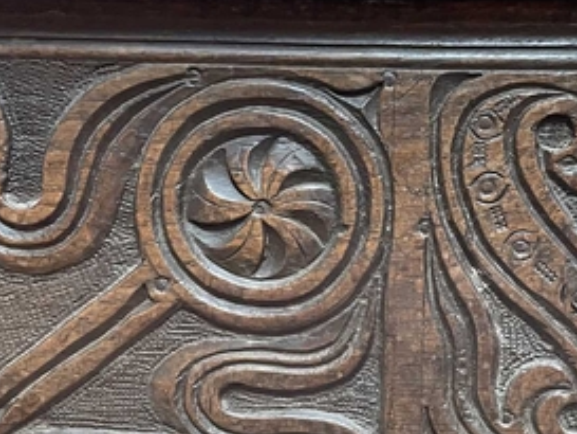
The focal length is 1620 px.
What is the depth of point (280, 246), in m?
0.739
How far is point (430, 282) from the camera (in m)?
0.731
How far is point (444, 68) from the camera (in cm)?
71.6
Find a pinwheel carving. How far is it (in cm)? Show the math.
Position in the image: (263, 206)
Endpoints: (189, 195), (337, 219)
Span in pixels = sqrt((337 - 189)^2 + (219 - 195)^2) = 150 px
True span ≈ 6.8 cm
Distance = focal length * true span / span in pixels = 1620 * 6.8 / 150 = 73.4 cm
